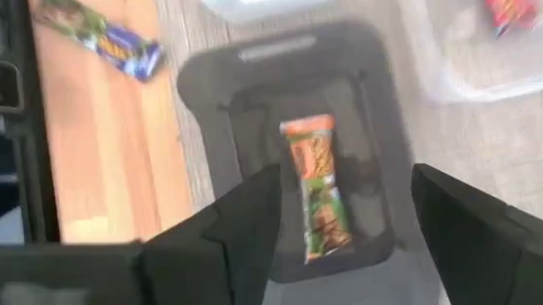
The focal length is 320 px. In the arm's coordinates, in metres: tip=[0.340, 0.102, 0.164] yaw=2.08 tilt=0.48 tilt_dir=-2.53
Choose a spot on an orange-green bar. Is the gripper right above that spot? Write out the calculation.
Orange-green bar: pixel (317, 197)
Spot straight below the gripper: (335, 171)
Error right in the image ≈ -0.015 m
Error up in the image ≈ -0.020 m
Image right, in the arm's axes = (cos(yaw), sin(yaw)) = (cos(2.08), sin(2.08)) = (-0.487, 0.873)
Image up, in the arm's axes = (-sin(yaw), cos(yaw)) = (-0.873, -0.487)
Move = error right * image right + error up * image up = -0.015 * (-0.487, 0.873) + (-0.020) * (-0.873, -0.487) = (0.025, -0.003) m
Target = tip + move = (0.340, 0.102) + (0.025, -0.003) = (0.365, 0.099) m
Length of the move = sqrt(0.025^2 + (-0.003)^2) = 0.025 m
Lined up (within 0.02 m)? 0.025 >= 0.02, so no
